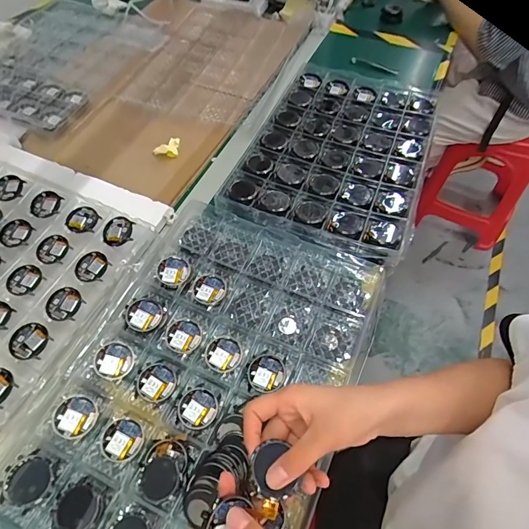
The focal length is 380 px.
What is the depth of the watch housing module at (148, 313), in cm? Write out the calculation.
Opposite edges: (125, 315), (164, 315)
Physical size ≈ 5.1 cm
Size in the image = 164 - 125 = 39 px
Distance = focal length × physical size / size in the image = 380 × 5.1 / 39 = 49.7 cm
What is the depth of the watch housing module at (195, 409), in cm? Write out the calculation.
Opposite edges: (198, 387), (198, 430)
Physical size ≈ 5.0 cm
Size in the image = 430 - 387 = 43 px
Distance = focal length × physical size / size in the image = 380 × 5.0 / 43 = 44.2 cm
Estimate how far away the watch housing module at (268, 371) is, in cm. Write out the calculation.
Opposite edges: (266, 354), (266, 393)
Physical size ≈ 4.7 cm
Size in the image = 393 - 354 = 39 px
Distance = focal length × physical size / size in the image = 380 × 4.7 / 39 = 45.8 cm
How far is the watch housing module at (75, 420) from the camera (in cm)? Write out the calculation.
Opposite edges: (52, 417), (98, 417)
Physical size ≈ 5.0 cm
Size in the image = 98 - 52 = 46 px
Distance = focal length × physical size / size in the image = 380 × 5.0 / 46 = 41.3 cm
